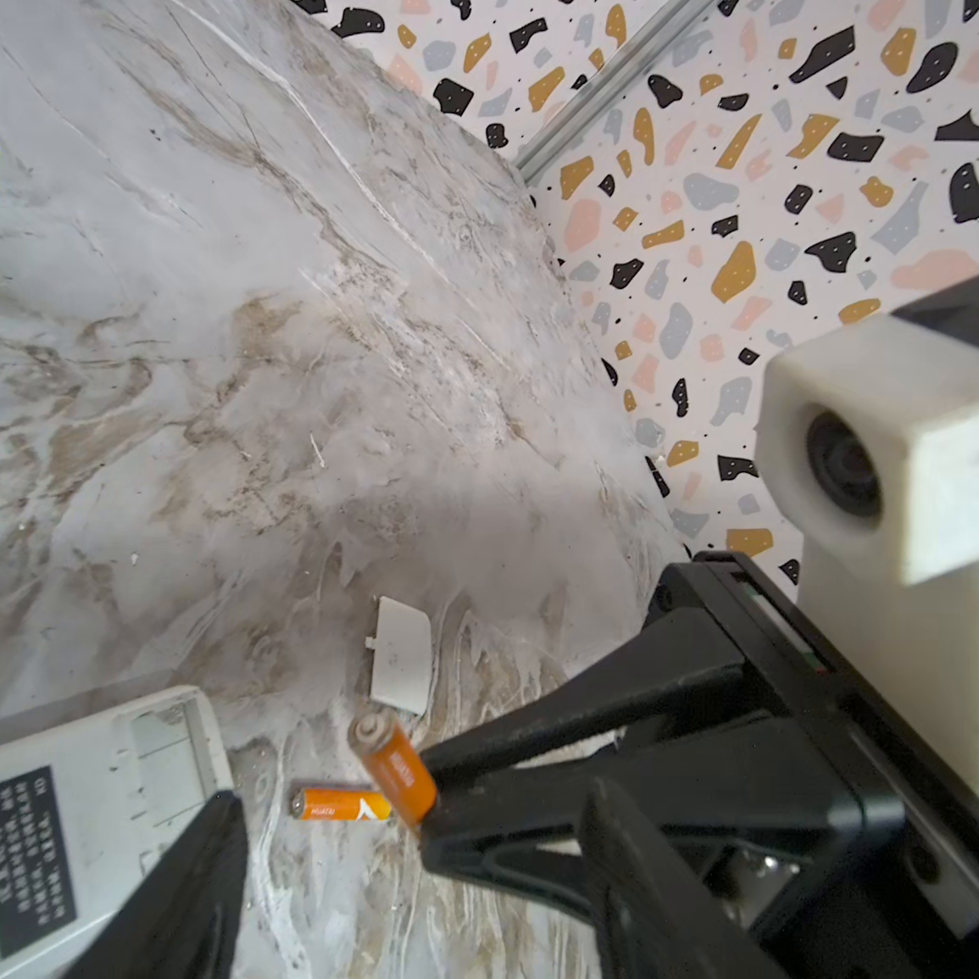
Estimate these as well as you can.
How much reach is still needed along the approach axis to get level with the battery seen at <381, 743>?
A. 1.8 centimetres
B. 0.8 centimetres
A
